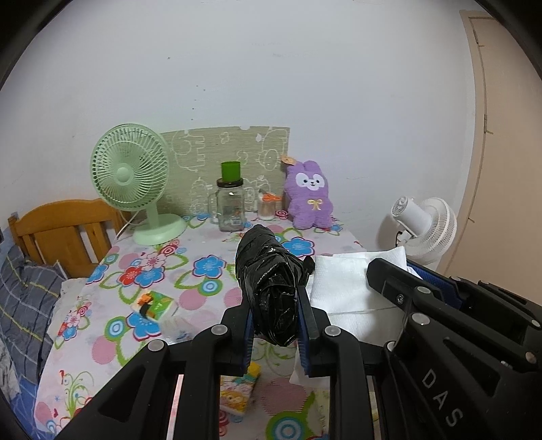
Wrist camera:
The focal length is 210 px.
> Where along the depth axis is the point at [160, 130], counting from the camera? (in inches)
20.4 in.
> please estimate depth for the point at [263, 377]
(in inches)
9.1 in.
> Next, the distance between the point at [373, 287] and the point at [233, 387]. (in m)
0.198 m.
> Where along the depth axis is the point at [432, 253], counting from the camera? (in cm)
58.2 cm.
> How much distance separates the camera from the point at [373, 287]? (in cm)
11.3 cm.
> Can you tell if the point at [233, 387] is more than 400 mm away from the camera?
No.
